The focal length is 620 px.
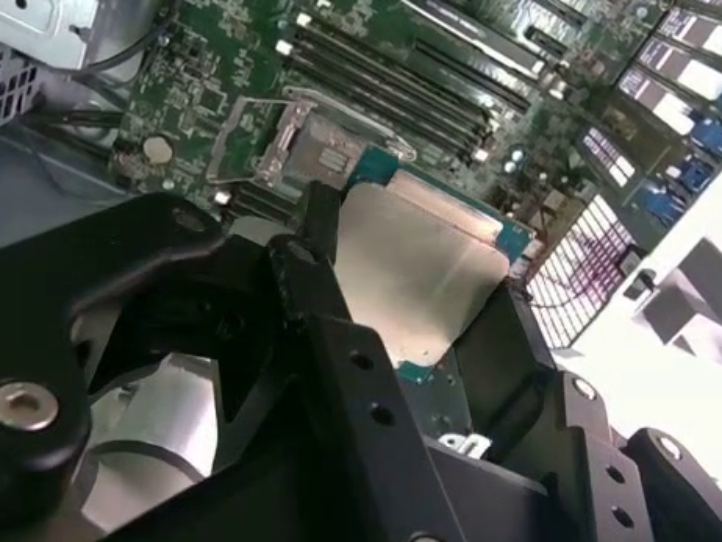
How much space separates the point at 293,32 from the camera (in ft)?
1.28

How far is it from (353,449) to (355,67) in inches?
14.91

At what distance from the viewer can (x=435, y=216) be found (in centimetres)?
13.9

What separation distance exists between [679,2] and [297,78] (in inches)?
9.69

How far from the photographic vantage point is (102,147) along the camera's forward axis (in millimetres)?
465

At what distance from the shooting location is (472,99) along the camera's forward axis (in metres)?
0.42

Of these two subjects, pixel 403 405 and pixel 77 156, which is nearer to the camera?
pixel 403 405

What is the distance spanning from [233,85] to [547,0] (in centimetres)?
21.1

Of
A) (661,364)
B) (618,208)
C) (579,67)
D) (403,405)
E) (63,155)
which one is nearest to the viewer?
(403,405)

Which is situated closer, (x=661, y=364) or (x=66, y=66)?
(x=66, y=66)

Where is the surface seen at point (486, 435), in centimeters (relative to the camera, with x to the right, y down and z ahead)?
(2.7, 3.5, 12.9)

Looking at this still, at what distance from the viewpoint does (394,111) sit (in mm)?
428

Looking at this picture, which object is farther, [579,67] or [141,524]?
[579,67]

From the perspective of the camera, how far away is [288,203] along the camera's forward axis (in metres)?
0.46

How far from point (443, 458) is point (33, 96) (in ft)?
1.49

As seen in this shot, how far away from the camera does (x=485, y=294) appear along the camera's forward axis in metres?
0.15

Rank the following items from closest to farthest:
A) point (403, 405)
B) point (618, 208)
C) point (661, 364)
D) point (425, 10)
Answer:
1. point (403, 405)
2. point (425, 10)
3. point (618, 208)
4. point (661, 364)

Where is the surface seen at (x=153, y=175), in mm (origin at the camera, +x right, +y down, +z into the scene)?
(-152, -70, 457)

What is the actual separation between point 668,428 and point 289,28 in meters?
0.50

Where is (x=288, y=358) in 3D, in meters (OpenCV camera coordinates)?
(-0.011, 0.013, 0.090)

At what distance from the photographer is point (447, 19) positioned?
1.097 feet

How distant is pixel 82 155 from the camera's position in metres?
0.47

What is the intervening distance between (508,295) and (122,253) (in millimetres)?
87
